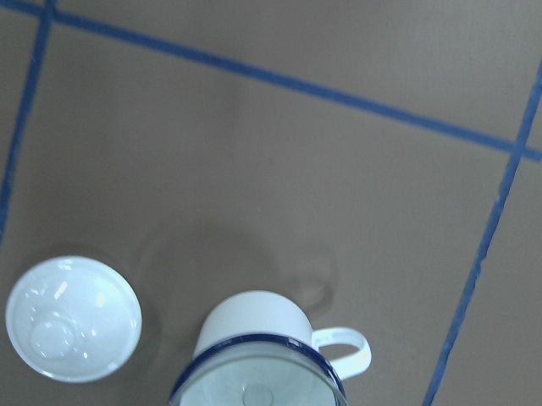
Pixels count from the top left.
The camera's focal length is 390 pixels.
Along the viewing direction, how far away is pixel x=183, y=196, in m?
Close to 0.334 metres.

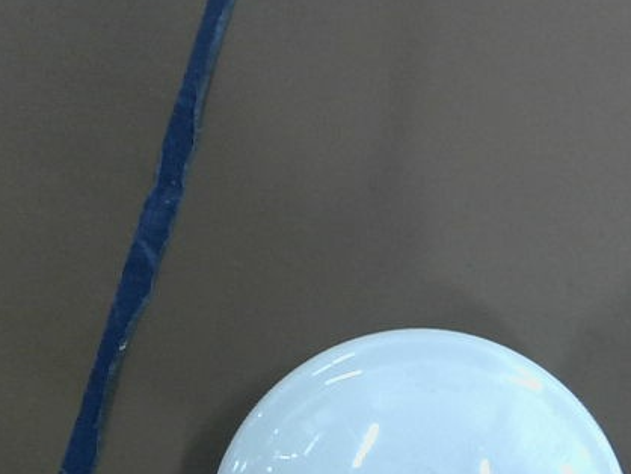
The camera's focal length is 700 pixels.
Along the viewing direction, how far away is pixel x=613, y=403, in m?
Close to 0.196 metres.

